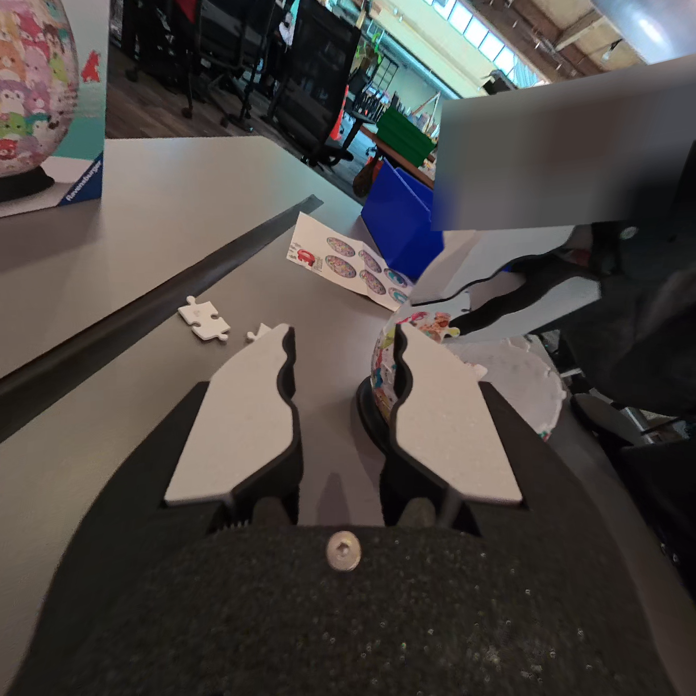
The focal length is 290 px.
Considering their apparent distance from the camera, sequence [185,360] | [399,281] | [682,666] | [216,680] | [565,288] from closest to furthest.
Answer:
[216,680] < [565,288] < [185,360] < [682,666] < [399,281]

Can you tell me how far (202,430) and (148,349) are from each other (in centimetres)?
13.0

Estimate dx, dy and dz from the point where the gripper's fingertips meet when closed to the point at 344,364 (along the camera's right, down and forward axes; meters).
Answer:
(-0.002, 0.024, 0.117)

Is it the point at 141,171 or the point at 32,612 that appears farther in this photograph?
the point at 141,171

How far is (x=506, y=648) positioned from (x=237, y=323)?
0.730 ft

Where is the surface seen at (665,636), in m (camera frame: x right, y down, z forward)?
(0.275, 0.250, 0.253)

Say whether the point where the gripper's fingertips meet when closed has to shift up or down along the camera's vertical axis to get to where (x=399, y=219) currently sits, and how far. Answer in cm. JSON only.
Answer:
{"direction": "up", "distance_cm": 19.6}

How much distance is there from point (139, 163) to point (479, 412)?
1.261ft

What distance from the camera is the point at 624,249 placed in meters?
0.142

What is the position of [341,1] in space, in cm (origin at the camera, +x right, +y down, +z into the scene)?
(-10.7, -585.6, 494.2)

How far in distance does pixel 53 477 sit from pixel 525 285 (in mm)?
245

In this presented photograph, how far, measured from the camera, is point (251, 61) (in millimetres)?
2639

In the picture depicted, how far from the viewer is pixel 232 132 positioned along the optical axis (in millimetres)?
2504

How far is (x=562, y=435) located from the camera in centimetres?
41.1

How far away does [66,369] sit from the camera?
146mm

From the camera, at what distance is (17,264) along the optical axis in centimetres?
16.6

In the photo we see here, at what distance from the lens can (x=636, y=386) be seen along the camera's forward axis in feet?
0.914

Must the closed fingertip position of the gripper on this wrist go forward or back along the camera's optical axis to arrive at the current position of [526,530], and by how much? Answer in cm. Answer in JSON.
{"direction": "back", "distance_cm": 8.8}

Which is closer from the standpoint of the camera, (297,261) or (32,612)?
(32,612)

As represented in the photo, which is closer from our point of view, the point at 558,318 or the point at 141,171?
the point at 558,318

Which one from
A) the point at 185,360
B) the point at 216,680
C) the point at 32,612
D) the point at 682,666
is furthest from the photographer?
the point at 682,666

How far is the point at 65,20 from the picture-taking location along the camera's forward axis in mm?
152

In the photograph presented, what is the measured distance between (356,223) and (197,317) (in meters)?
0.409

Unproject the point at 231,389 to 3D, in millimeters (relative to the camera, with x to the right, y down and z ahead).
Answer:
(-35, 12, 89)

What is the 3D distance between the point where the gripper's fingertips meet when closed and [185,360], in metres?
0.109

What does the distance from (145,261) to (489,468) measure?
25.4 cm

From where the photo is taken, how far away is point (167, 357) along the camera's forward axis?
0.581 feet
